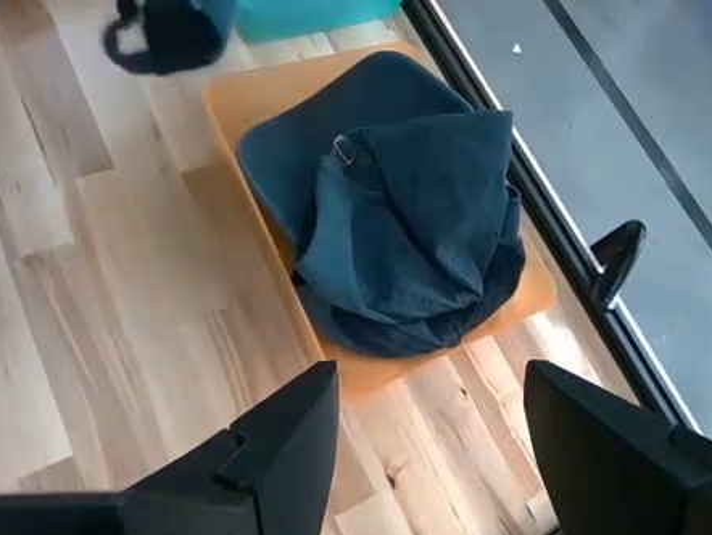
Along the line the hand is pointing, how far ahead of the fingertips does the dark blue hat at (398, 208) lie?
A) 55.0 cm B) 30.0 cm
B)
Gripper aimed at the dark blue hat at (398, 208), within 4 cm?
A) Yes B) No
A)
